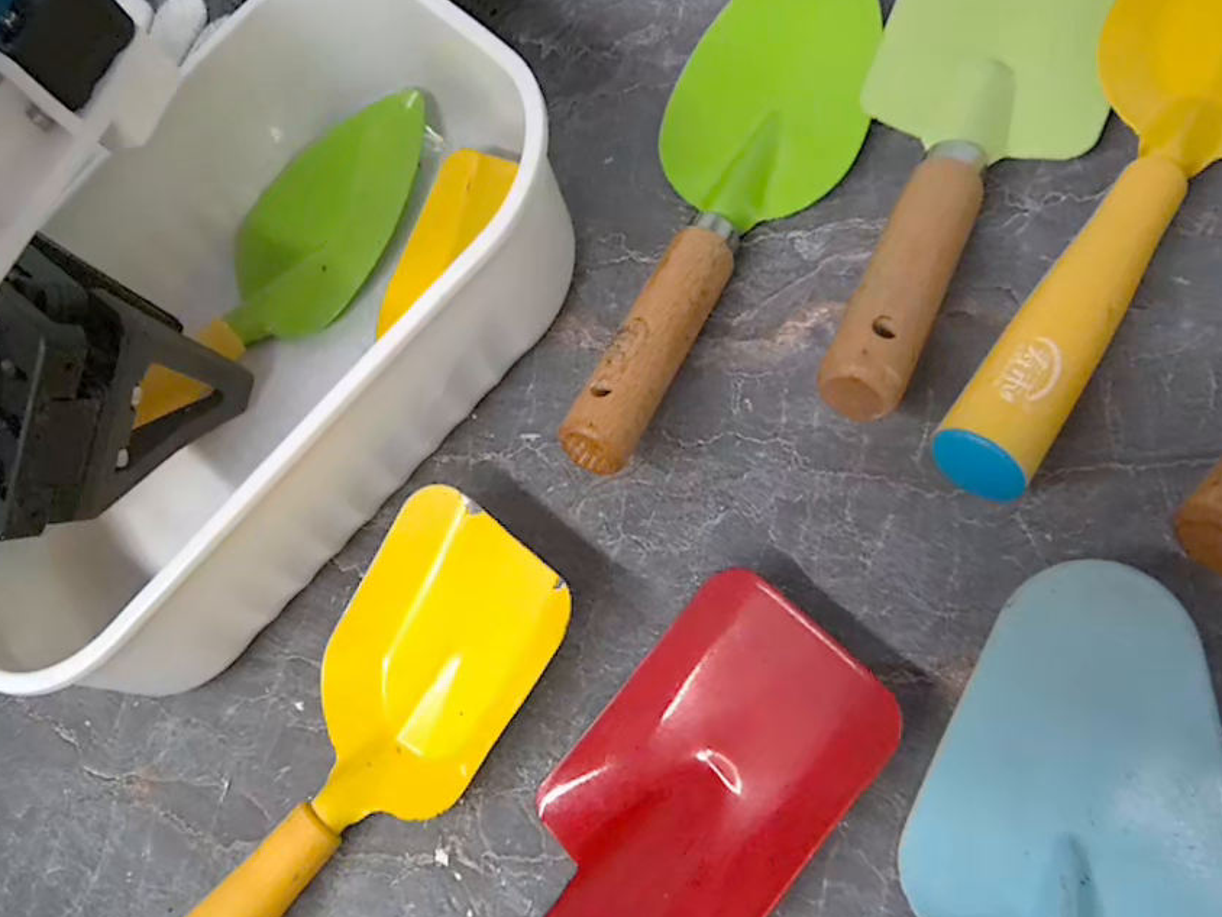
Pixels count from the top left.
Actual length of the yellow shovel blade at pixel column 461, row 610, please. Measure in inches. 3.9 inches
I want to know how far the yellow shovel blade at pixel column 461, row 610 is from the bright green blade at pixel column 760, row 128. Measure in inches. 7.2 inches
Camera-to-yellow shovel blade at pixel column 461, row 610 range in inches? 11.9 inches
